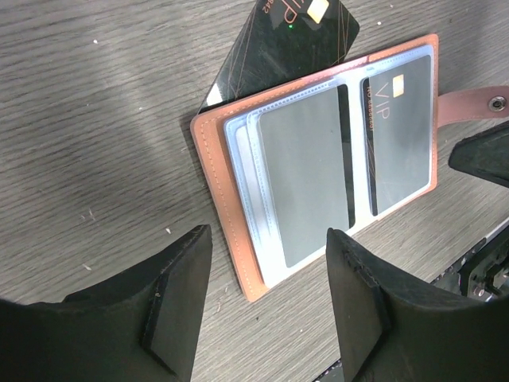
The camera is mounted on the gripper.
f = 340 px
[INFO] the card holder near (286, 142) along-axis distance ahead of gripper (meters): 0.039
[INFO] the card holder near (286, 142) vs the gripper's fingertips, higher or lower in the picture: higher
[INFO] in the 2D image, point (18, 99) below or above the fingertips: above
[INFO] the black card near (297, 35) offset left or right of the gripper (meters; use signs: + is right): +0.014
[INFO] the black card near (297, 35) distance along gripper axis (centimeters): 7.2
